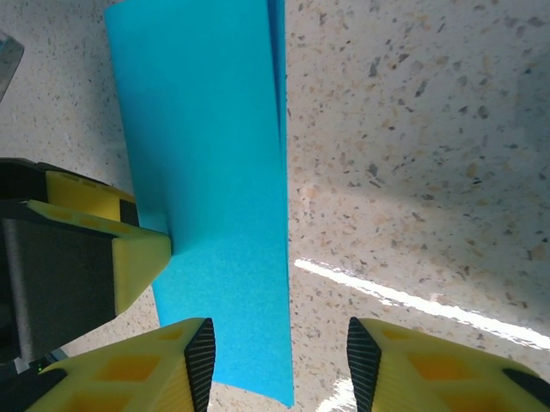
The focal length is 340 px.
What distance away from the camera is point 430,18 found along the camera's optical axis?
0.092 metres

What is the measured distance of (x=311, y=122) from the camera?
0.123 m

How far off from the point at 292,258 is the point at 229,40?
9.2 cm

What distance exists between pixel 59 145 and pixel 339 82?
0.261 metres

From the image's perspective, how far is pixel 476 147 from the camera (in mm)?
92

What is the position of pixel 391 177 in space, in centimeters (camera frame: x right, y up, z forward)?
(3.8, 1.1, 10.9)

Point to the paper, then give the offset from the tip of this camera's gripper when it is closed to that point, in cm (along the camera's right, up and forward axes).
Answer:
(207, 172), offset (-3.3, 5.2, 6.4)

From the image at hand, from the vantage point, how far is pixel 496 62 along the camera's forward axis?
8.5 centimetres

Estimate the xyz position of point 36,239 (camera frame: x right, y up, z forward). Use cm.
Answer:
(-8.5, -1.0, 11.8)

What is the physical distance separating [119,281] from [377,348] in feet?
0.362

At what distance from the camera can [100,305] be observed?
13.6 centimetres

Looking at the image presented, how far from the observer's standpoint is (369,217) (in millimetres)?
118

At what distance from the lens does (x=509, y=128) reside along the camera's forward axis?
0.087 meters

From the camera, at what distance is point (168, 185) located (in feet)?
0.584

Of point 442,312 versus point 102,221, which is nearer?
point 442,312

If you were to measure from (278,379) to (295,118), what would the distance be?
13.0 cm

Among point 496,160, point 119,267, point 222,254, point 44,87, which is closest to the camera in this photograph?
point 496,160

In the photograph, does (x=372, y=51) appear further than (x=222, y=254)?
No
